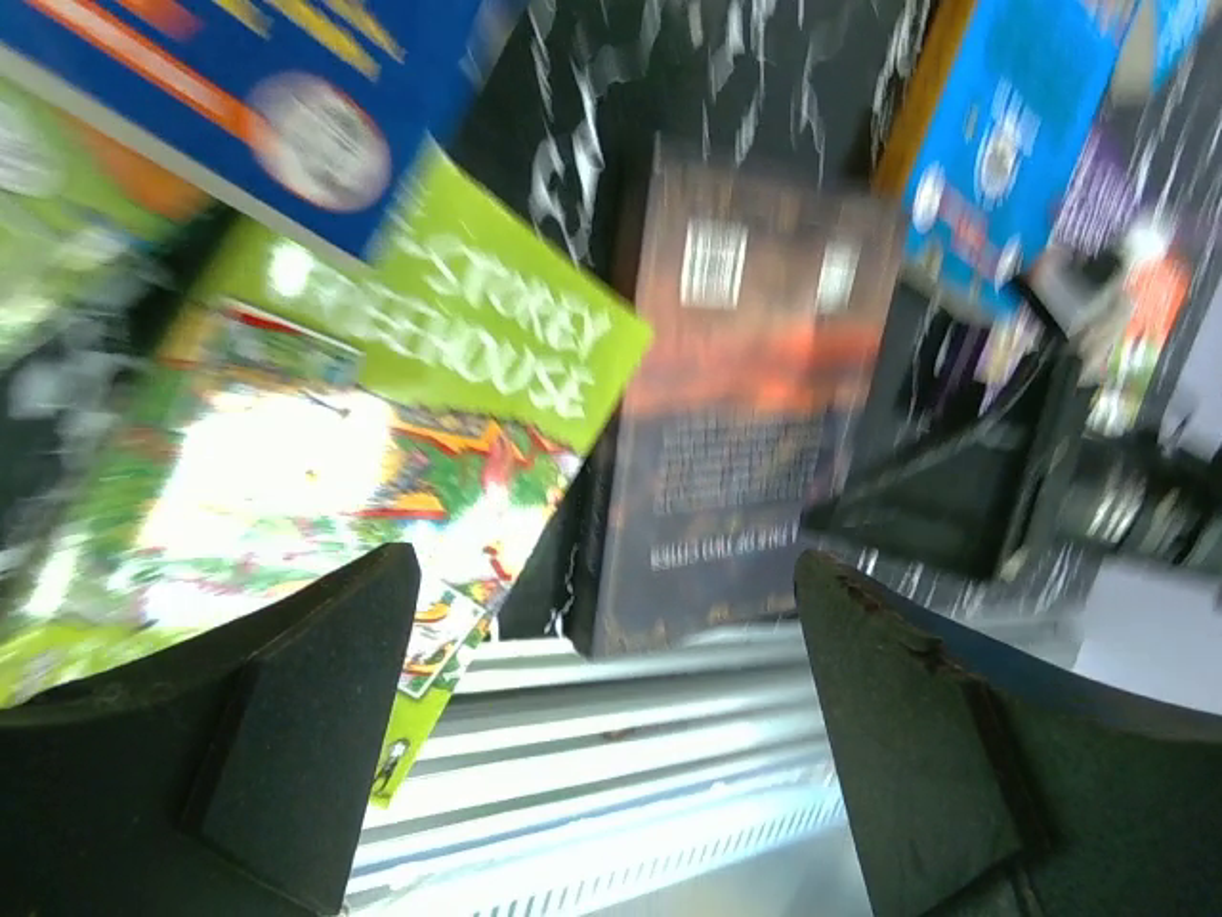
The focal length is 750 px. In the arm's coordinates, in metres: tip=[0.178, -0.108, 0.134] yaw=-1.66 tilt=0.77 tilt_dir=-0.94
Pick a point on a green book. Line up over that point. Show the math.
Green book: pixel (325, 415)
Where the gripper would land: (405, 422)
Gap right in the image ≈ -0.023 m
Gap up in the image ≈ 0.006 m
Image right, in the arm's axes = (cos(yaw), sin(yaw)) = (cos(-1.66), sin(-1.66)) = (-0.089, -0.996)
Image up, in the arm's axes = (-sin(yaw), cos(yaw)) = (0.996, -0.089)
Move = gap right * image right + gap up * image up = -0.023 * (-0.089, -0.996) + 0.006 * (0.996, -0.089) = (0.008, 0.022) m
Target = tip + move = (0.178, -0.108) + (0.008, 0.022) = (0.186, -0.086) m
Length of the move = sqrt(0.008^2 + 0.022^2) = 0.023 m
Lined up to begin with (within 0.02 m)? 0.023 >= 0.02, so no
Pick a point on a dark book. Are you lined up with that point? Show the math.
Dark book: pixel (760, 276)
Where the gripper would land: (405, 422)
Gap right in the image ≈ 0.156 m
Gap up in the image ≈ 0.032 m
Image right, in the arm's axes = (cos(yaw), sin(yaw)) = (cos(-1.66), sin(-1.66)) = (-0.089, -0.996)
Image up, in the arm's axes = (-sin(yaw), cos(yaw)) = (0.996, -0.089)
Move = gap right * image right + gap up * image up = 0.156 * (-0.089, -0.996) + 0.032 * (0.996, -0.089) = (0.018, -0.158) m
Target = tip + move = (0.178, -0.108) + (0.018, -0.158) = (0.196, -0.266) m
Length of the move = sqrt(0.018^2 + (-0.158)^2) = 0.159 m
Lined up (within 0.02 m)? 0.159 >= 0.02, so no
